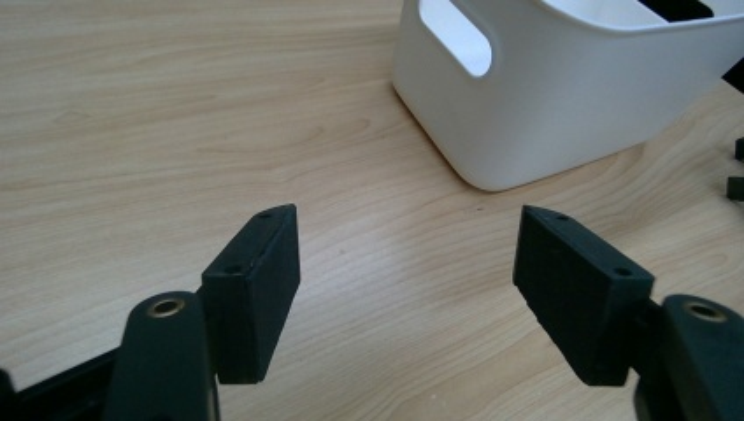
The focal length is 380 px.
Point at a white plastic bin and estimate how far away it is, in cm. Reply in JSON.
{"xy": [541, 83], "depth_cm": 21.6}
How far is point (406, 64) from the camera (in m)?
0.319
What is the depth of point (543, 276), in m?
0.089
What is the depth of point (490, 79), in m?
0.238
